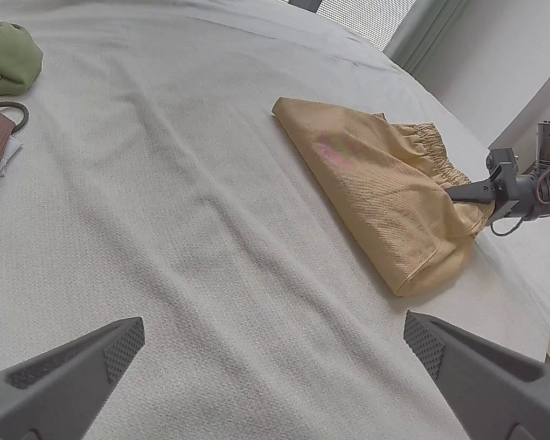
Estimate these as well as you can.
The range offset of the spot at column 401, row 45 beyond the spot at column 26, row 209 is 136 cm.
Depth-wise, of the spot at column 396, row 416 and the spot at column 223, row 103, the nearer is the spot at column 396, row 416.
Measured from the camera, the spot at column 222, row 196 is 22 cm away.
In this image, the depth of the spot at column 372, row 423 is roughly 16 cm.
